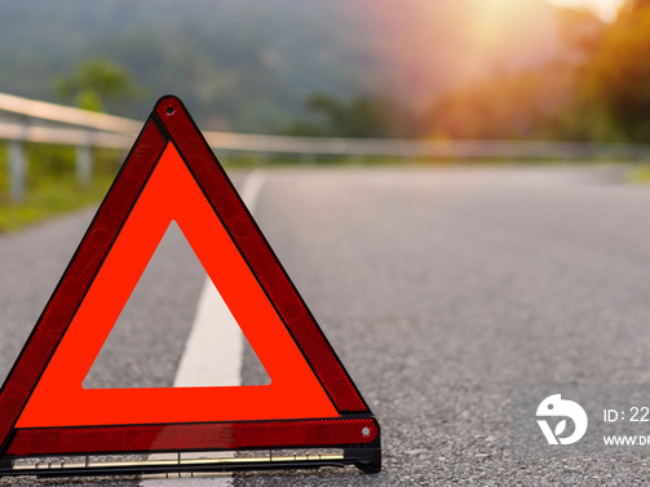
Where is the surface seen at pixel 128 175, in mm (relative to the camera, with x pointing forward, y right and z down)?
(2138, -486, -169)

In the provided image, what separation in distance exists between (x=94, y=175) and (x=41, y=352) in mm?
12251

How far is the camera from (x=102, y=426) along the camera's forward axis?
208cm

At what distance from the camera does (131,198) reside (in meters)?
2.14

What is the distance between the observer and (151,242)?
7.07 ft

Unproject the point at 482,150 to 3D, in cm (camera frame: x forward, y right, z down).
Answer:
(3513, 635, -375)

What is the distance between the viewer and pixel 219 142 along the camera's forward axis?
25.0m

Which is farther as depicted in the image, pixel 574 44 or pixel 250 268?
pixel 574 44

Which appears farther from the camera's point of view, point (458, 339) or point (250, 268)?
point (458, 339)

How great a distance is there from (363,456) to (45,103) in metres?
9.11

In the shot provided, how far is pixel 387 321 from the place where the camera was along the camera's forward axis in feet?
13.2

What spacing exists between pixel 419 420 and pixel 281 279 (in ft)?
2.31

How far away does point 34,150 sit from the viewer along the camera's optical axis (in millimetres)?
12844

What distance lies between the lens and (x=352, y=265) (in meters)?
5.84

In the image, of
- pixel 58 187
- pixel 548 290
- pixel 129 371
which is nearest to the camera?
pixel 129 371

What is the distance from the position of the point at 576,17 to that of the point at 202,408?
62.3 m

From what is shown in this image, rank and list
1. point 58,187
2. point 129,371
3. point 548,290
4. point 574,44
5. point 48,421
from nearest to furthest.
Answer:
point 48,421 → point 129,371 → point 548,290 → point 58,187 → point 574,44

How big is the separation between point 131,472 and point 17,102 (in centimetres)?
775

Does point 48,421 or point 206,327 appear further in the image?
point 206,327

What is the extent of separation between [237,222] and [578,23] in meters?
62.2

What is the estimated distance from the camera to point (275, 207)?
34.2 ft

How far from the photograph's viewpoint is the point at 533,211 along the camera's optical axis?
10.2 m

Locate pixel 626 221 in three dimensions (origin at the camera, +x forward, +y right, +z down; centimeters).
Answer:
(875, 301, -22)
